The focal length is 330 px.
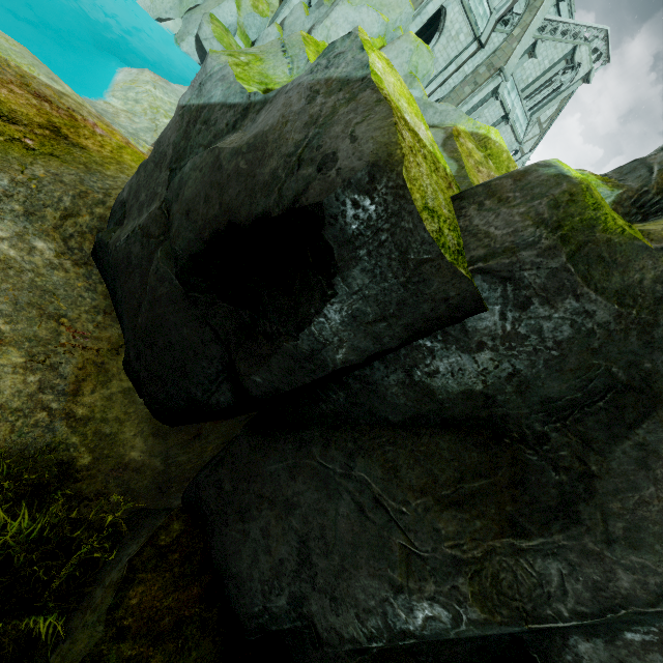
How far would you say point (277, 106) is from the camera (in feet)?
8.28

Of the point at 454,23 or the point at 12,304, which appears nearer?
the point at 12,304

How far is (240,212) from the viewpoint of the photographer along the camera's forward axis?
2438mm

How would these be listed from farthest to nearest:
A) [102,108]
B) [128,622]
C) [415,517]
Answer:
[102,108], [128,622], [415,517]

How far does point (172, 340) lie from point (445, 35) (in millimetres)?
29141

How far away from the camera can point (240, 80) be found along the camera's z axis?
3510mm

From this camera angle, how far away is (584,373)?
2.06 meters

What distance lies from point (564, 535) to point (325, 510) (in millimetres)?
1692

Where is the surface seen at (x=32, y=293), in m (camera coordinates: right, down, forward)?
(-4.08, -0.52, 4.52)

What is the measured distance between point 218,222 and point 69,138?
5.75 meters

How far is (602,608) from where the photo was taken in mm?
1754

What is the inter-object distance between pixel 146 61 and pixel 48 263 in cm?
2097

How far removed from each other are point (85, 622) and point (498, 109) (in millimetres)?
37533

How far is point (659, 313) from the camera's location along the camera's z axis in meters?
1.82

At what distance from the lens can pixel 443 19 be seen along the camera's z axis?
21578mm

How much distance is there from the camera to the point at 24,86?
6074 millimetres

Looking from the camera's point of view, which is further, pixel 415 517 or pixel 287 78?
pixel 287 78

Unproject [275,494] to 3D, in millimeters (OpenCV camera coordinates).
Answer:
(-544, 1572, 3193)

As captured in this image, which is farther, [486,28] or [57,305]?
[486,28]

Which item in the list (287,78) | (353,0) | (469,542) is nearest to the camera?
(469,542)

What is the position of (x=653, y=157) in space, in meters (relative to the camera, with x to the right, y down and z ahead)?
(2.44, -1.31, 2.51)

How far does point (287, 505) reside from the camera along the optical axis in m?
3.06

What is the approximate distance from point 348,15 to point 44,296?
2014 cm
